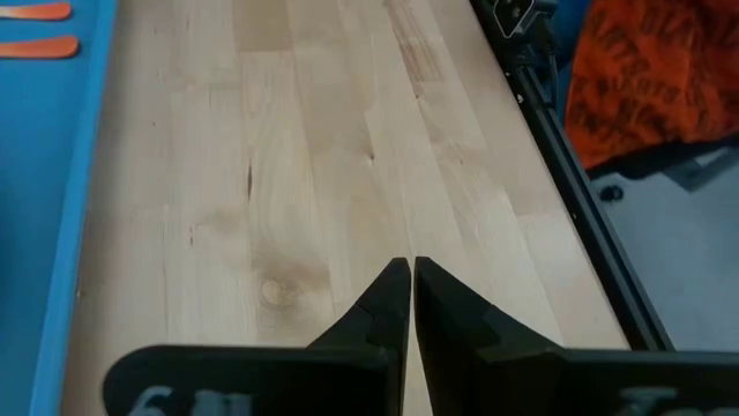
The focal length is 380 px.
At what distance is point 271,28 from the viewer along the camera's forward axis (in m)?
0.337

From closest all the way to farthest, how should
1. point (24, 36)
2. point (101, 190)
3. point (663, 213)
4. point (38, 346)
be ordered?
point (38, 346)
point (101, 190)
point (24, 36)
point (663, 213)

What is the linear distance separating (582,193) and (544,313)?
116 millimetres

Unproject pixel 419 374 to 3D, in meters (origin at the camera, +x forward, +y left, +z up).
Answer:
(0.226, -0.028, -0.099)

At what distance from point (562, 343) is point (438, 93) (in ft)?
0.740

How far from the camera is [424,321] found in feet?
0.287

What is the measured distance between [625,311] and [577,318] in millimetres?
37

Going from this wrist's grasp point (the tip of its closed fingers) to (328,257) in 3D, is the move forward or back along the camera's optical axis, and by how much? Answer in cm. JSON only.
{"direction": "forward", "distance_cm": 13.9}

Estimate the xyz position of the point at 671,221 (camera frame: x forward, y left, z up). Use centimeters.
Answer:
(106.0, -85.6, -2.8)

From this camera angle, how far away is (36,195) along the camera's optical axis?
23.1 centimetres

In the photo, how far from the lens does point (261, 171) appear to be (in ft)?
0.881

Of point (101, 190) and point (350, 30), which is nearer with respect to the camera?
point (101, 190)

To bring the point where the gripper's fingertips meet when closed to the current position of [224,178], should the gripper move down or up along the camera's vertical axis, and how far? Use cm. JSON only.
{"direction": "up", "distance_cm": 4.2}

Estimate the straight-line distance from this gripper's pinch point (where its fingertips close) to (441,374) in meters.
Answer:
0.036

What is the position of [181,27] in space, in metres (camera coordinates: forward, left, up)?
(0.318, 0.164, 0.158)

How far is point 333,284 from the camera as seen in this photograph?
24.1cm

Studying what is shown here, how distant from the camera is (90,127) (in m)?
0.237

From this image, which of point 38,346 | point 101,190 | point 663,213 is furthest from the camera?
point 663,213

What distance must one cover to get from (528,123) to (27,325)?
1.279 ft

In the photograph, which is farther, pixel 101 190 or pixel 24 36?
pixel 24 36

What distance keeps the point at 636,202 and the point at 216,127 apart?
1131mm

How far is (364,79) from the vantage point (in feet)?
1.078

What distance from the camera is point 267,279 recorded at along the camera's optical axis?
0.771 ft

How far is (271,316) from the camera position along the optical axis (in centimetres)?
22.6

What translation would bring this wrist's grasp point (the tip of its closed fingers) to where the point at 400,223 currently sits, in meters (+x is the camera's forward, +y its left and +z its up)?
(0.161, -0.010, 0.010)

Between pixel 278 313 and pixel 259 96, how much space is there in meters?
0.174

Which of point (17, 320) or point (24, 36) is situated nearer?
point (17, 320)
